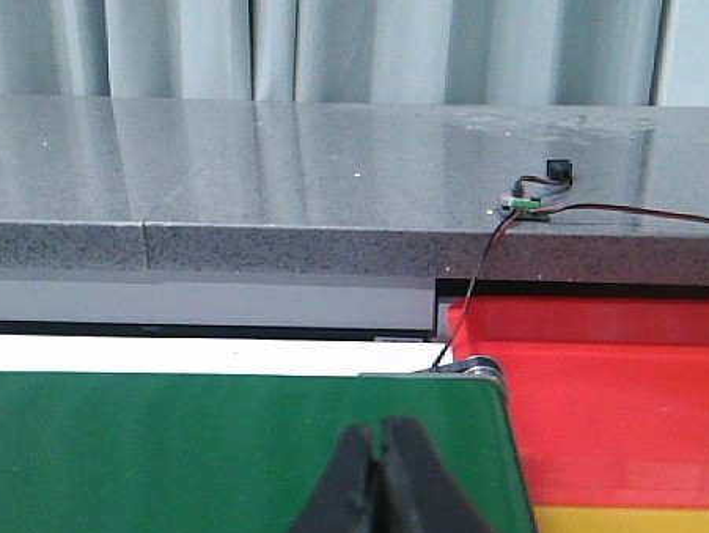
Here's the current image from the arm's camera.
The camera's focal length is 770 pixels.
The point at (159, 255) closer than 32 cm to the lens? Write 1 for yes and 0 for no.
0

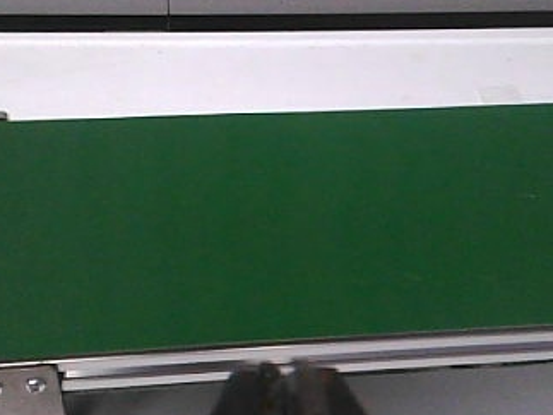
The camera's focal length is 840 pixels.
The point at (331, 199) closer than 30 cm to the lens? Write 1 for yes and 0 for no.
0

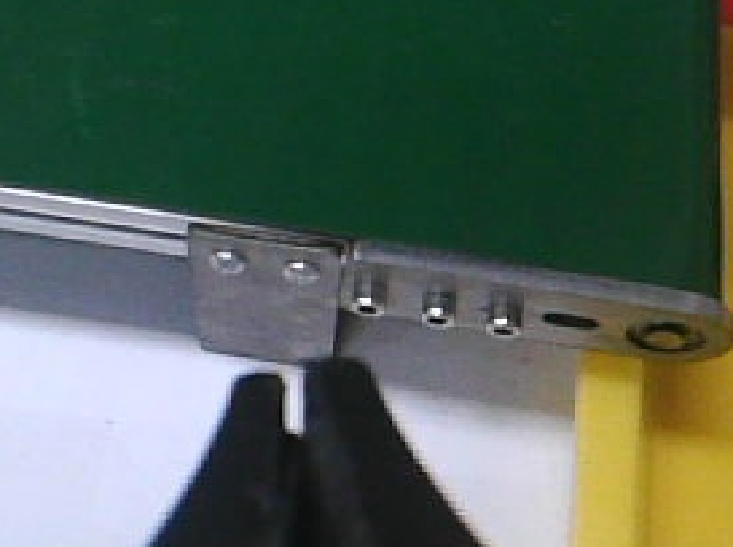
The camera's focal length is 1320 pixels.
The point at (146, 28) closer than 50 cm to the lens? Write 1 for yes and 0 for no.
1

